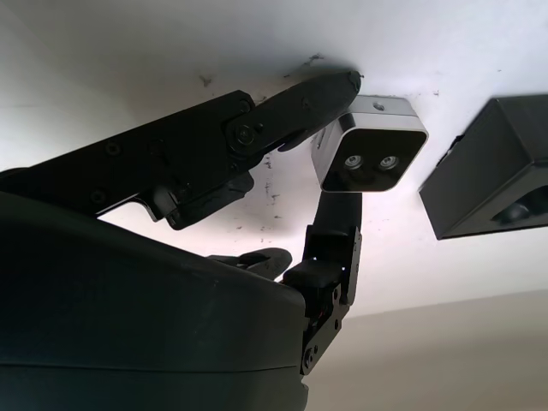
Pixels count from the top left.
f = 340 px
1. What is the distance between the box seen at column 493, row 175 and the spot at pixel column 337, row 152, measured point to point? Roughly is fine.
Around 85 mm.
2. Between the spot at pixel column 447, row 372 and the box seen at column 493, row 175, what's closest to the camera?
The box seen at column 493, row 175.
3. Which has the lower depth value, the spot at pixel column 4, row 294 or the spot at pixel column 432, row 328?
The spot at pixel column 4, row 294.
